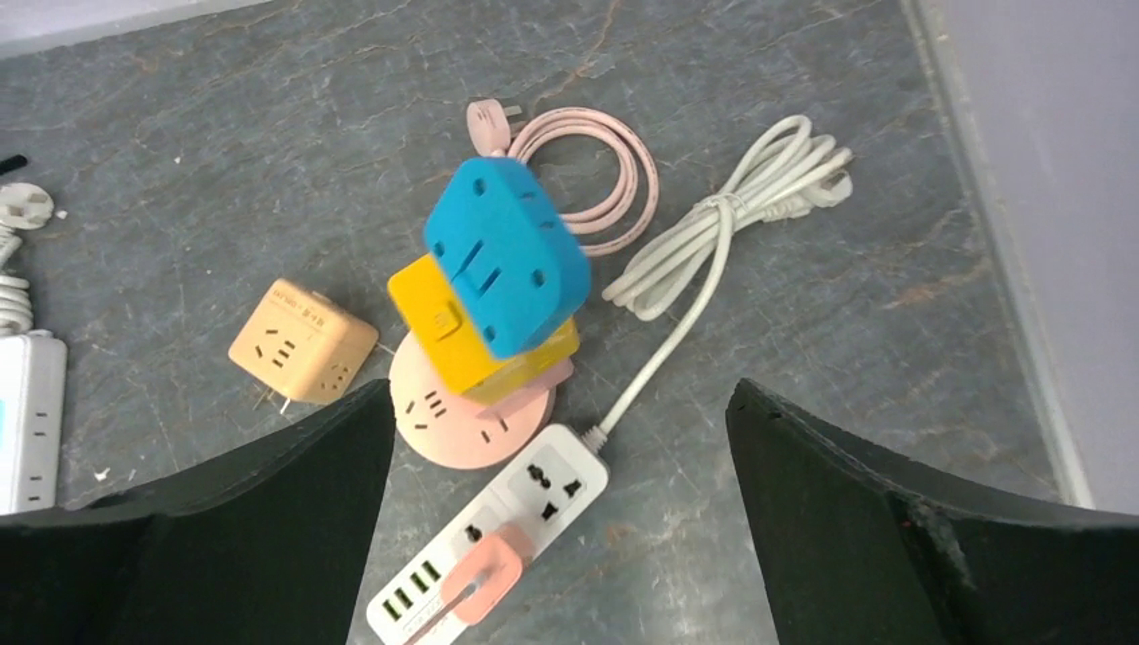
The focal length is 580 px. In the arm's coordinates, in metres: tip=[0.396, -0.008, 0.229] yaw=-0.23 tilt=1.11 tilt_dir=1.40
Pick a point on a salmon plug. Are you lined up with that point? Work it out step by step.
Salmon plug: at (472, 575)
Spot straight below the gripper: (604, 427)
Error right in the picture ≈ -0.062 m
Error up in the picture ≈ -0.075 m
Picture right, in the arm's axes = (cos(yaw), sin(yaw)) = (cos(-0.23), sin(-0.23)) = (0.974, -0.228)
Picture up, in the arm's axes = (-sin(yaw), cos(yaw)) = (0.228, 0.974)
Move = error right × picture right + error up × picture up = -0.062 × (0.974, -0.228) + (-0.075) × (0.228, 0.974) = (-0.077, -0.059) m
New position = tip + move = (0.396, -0.008) + (-0.077, -0.059) = (0.319, -0.067) m
Length of the move = √((-0.077)² + (-0.059)²) = 0.097 m
Lined up (within 0.02 m)? 0.097 ≥ 0.02, so no
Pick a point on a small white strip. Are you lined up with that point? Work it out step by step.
Small white strip: at (541, 487)
Spot straight below the gripper: (604, 427)
Error right in the picture ≈ -0.036 m
Error up in the picture ≈ -0.035 m
Picture right, in the arm's axes = (cos(yaw), sin(yaw)) = (cos(-0.23), sin(-0.23)) = (0.974, -0.228)
Picture up, in the arm's axes = (-sin(yaw), cos(yaw)) = (0.228, 0.974)
Move = error right × picture right + error up × picture up = -0.036 × (0.974, -0.228) + (-0.035) × (0.228, 0.974) = (-0.043, -0.026) m
New position = tip + move = (0.396, -0.008) + (-0.043, -0.026) = (0.353, -0.034) m
Length of the move = √((-0.043)² + (-0.026)²) = 0.050 m
Lined up (within 0.02 m)? 0.050 ≥ 0.02, so no
